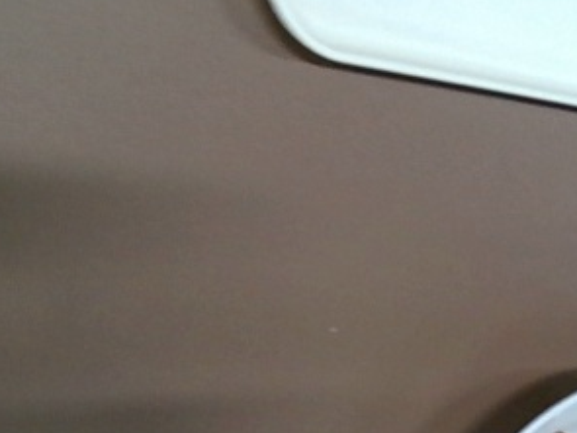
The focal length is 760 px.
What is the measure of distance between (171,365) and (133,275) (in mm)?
38

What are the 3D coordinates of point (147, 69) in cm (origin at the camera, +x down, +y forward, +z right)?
(-4.6, 25.7, -4.4)

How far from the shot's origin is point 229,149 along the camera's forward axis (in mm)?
275

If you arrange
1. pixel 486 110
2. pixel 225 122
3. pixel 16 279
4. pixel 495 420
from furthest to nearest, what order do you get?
pixel 495 420 > pixel 486 110 > pixel 225 122 > pixel 16 279

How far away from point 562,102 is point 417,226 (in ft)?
0.301

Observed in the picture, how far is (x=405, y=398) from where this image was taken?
1.111 feet

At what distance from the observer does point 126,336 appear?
27.2 centimetres

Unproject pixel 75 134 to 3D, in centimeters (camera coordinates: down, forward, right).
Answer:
(-2.5, 25.1, -6.6)

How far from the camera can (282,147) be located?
28.4 cm

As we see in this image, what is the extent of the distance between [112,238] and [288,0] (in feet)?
0.326

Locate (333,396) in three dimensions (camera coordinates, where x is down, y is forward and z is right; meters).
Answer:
(0.077, 0.319, 0.019)

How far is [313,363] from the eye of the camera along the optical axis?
1.021 feet

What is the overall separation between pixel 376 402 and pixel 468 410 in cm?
5.8

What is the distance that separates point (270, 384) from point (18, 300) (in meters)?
0.103

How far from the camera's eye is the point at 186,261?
0.909ft

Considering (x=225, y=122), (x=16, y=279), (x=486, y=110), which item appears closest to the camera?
(x=16, y=279)

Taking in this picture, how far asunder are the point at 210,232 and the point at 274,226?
0.084ft

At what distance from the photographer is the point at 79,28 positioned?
24.6cm

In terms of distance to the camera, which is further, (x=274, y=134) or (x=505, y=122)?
(x=505, y=122)

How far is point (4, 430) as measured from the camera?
260 millimetres

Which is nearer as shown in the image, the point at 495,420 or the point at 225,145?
the point at 225,145

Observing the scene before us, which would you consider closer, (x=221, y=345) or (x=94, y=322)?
(x=94, y=322)

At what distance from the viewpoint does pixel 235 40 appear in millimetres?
268
